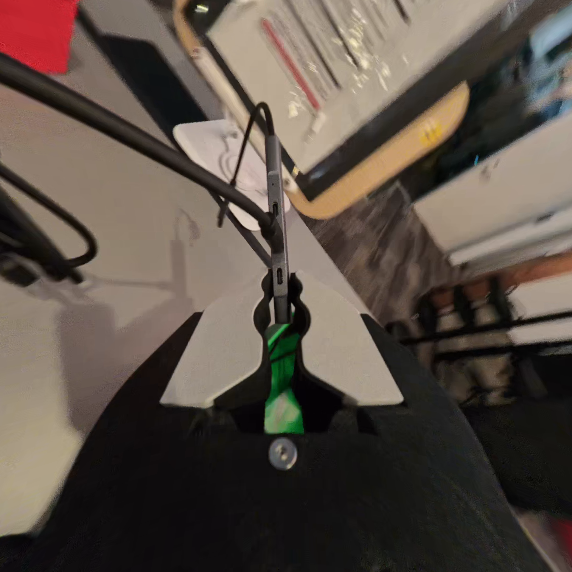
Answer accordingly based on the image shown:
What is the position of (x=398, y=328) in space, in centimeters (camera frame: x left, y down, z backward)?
(-91.1, 34.5, -194.9)

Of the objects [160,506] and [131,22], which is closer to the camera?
[160,506]

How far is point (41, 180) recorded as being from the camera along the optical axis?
0.909 ft

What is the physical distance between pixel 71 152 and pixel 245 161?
27.6 cm

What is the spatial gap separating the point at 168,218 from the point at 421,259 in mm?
3306

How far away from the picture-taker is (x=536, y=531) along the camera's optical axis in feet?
8.020

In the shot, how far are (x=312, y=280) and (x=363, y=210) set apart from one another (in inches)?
103.69

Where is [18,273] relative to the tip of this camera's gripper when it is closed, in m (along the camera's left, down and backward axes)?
(0.254, -0.005, -0.084)

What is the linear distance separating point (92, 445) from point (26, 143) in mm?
397

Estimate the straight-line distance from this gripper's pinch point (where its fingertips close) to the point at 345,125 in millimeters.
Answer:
266

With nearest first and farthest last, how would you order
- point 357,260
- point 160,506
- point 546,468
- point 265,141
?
point 160,506 → point 265,141 → point 546,468 → point 357,260

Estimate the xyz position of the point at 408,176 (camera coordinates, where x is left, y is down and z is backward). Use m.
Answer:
(-1.877, -1.672, -3.674)

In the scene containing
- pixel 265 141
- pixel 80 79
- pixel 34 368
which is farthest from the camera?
pixel 80 79

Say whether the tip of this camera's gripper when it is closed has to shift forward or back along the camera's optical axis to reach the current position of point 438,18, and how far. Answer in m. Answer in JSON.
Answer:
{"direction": "forward", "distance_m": 0.100}

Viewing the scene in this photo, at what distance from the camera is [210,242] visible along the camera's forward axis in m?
0.392

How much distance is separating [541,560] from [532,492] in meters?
1.465

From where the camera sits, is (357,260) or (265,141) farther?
(357,260)

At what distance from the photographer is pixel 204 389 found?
67 mm

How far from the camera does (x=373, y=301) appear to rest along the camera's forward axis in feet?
6.557

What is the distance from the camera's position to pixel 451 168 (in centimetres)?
330.9

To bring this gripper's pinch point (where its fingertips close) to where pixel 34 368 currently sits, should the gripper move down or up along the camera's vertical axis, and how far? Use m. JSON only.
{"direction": "down", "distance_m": 0.085}

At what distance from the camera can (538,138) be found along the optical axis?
262.1 cm

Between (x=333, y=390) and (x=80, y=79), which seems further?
(x=80, y=79)

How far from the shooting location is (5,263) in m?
0.219

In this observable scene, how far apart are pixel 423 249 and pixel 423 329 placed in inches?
53.10

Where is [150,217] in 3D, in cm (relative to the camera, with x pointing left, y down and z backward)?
(19.4, -9.8, -34.3)

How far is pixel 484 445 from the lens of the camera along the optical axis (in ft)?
3.137
